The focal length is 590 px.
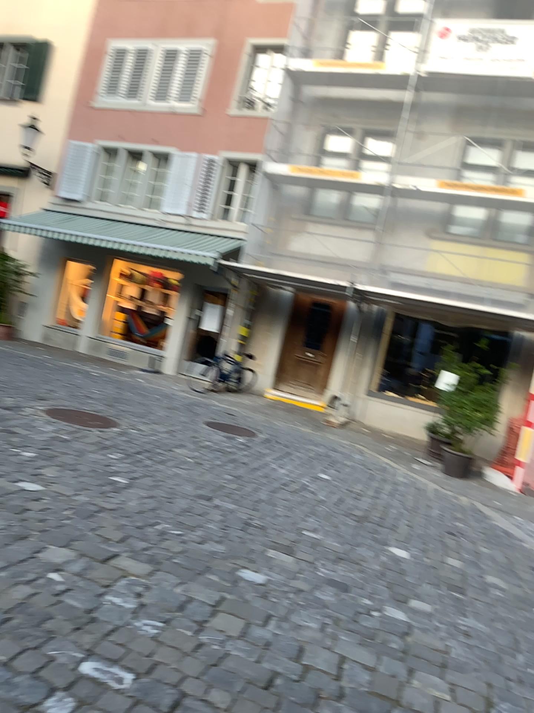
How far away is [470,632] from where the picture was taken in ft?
10.4

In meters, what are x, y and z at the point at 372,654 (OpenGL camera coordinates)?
(0.48, -1.38, -2.66)

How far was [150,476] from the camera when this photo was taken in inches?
183

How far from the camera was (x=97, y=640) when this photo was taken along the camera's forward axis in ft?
7.32

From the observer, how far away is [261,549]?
3658 millimetres

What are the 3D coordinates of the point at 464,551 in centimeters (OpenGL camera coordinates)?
(160, -163, -476)

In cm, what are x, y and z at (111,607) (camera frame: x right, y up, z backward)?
(-65, -109, -249)

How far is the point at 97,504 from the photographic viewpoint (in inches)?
144

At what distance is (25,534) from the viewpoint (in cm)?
297

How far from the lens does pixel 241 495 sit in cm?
477

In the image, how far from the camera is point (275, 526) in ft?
13.7

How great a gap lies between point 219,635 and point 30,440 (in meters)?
2.90

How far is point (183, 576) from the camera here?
2965 mm

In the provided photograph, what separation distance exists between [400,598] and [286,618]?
920mm
